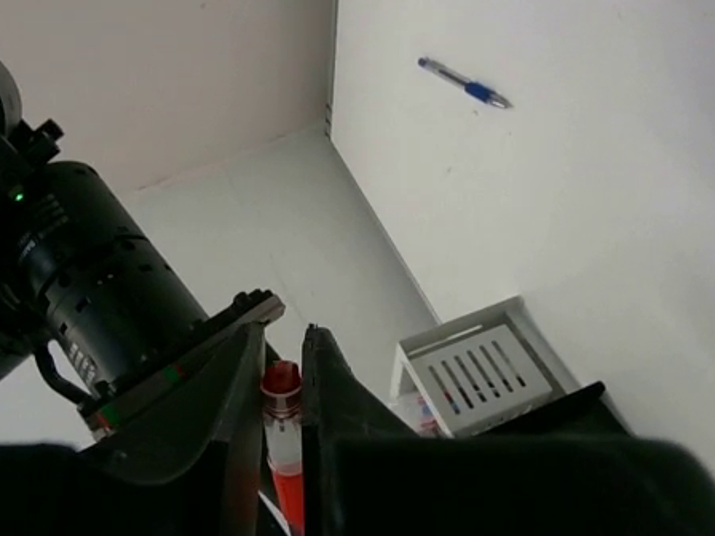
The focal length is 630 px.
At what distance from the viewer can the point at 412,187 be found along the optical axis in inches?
29.04

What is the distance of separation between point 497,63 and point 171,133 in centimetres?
56.7

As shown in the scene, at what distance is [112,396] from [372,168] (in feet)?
2.169

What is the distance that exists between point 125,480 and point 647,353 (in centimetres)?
47.8

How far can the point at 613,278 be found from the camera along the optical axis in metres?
0.468

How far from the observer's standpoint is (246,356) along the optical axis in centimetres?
12.0

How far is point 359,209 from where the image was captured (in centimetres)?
96.4

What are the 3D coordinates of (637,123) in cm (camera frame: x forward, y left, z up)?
(39.8, -17.3, 8.9)

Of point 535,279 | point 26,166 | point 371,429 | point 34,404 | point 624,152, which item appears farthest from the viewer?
point 34,404

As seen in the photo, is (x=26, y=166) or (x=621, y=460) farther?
(x=26, y=166)

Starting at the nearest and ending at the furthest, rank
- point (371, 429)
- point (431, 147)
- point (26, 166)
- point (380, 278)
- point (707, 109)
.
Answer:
point (371, 429), point (26, 166), point (707, 109), point (431, 147), point (380, 278)

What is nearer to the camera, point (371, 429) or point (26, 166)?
point (371, 429)

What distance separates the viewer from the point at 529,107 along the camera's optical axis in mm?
490

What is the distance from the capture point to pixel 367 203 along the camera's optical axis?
3.163 feet

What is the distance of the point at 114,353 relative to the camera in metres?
0.230

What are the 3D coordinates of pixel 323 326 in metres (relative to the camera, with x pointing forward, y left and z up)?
(0.858, 0.048, -0.080)

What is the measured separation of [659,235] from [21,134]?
373 mm

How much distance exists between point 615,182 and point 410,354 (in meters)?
0.220

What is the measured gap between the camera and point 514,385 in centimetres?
54.6

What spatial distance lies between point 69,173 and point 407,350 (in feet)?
1.172

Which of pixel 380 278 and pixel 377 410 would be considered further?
pixel 380 278

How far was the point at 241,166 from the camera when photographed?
99.7cm

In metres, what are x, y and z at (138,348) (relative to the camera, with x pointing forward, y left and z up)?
(0.230, 0.083, -0.030)
